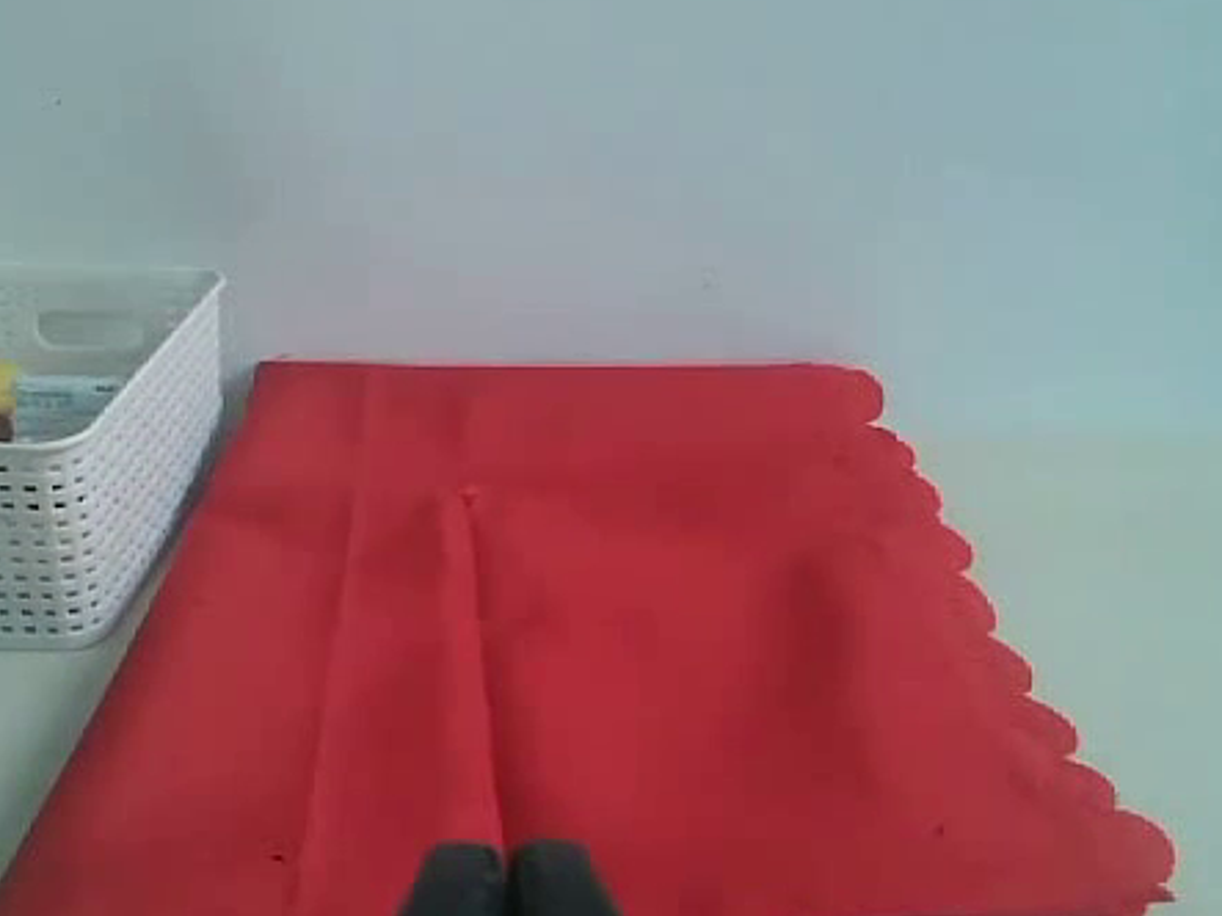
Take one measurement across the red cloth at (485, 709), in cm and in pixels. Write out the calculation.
Physical size ≈ 32.1 cm
Opposite edges: (116, 680), (1068, 757)
Size in the image = sqrt((1068 - 116)^2 + (757 - 680)^2) = 955 px
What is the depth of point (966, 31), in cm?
59.7
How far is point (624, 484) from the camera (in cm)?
60.8
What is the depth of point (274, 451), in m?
0.62
